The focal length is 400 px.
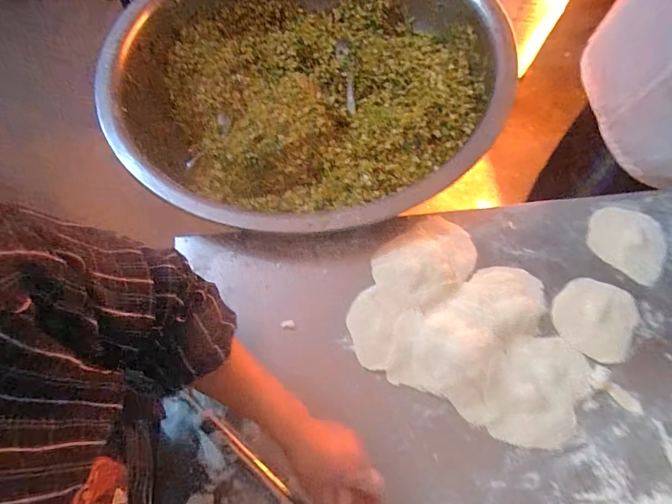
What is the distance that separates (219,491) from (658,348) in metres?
0.592

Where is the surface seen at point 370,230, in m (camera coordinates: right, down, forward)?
(0.054, -0.034, 0.618)

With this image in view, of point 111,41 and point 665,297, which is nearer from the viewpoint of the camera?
point 665,297

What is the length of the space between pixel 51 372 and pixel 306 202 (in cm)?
49.6

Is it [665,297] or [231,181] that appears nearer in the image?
[665,297]

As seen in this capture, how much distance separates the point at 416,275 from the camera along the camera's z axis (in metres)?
0.564

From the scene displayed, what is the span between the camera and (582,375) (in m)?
0.507

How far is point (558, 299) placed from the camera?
55.7 cm

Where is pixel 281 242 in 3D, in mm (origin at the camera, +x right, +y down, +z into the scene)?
(-84, -14, 613)

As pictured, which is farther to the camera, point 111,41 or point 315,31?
point 315,31

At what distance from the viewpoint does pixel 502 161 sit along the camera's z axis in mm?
1764

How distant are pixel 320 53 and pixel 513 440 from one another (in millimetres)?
811

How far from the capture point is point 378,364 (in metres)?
0.522

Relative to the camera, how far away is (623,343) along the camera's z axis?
0.526 metres

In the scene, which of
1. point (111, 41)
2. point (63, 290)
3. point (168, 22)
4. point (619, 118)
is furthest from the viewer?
point (168, 22)

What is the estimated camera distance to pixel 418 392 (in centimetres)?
50.4

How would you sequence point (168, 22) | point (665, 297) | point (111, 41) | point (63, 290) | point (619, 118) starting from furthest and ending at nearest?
point (168, 22)
point (111, 41)
point (619, 118)
point (665, 297)
point (63, 290)

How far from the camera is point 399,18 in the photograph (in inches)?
36.59

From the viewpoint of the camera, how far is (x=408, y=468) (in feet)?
1.570

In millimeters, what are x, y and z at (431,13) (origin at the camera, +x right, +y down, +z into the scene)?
(212, -526, 885)

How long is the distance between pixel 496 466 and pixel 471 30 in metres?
0.765

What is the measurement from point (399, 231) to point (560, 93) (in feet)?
4.813

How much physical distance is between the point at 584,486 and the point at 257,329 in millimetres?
439
